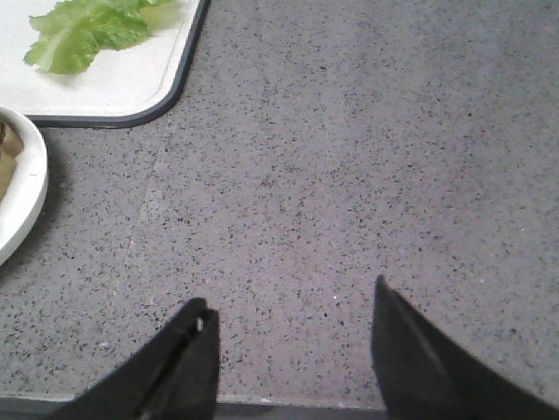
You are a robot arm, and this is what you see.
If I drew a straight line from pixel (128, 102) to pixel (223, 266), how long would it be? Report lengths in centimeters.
17.1
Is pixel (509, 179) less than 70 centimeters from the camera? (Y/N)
Y
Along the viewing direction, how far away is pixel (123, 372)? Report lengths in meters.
0.081
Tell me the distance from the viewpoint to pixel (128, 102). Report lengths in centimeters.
37.1
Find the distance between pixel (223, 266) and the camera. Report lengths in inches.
11.3
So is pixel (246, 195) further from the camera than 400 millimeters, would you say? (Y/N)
N
